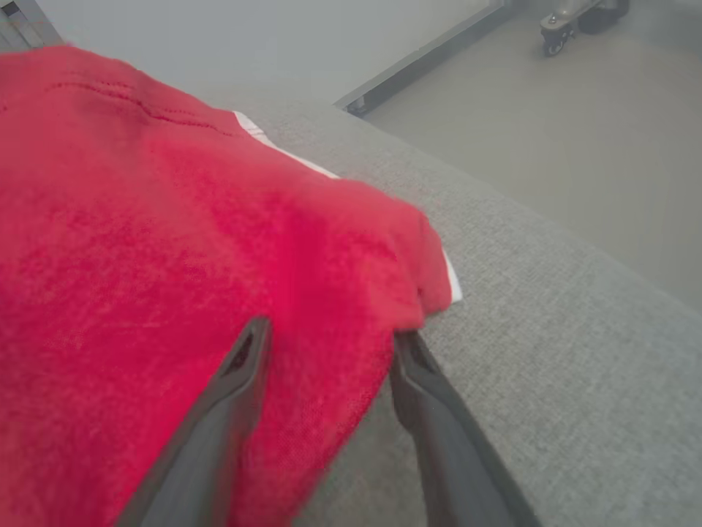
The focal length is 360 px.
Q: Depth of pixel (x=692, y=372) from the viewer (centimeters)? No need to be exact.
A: 10 centimeters
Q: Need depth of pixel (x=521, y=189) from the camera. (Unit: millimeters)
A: 639 millimeters
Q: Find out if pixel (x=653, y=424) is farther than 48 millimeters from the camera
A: Yep
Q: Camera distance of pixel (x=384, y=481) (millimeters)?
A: 89 millimeters
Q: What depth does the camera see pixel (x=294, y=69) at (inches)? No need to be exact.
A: 24 inches
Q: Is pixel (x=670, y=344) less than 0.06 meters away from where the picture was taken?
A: Nope
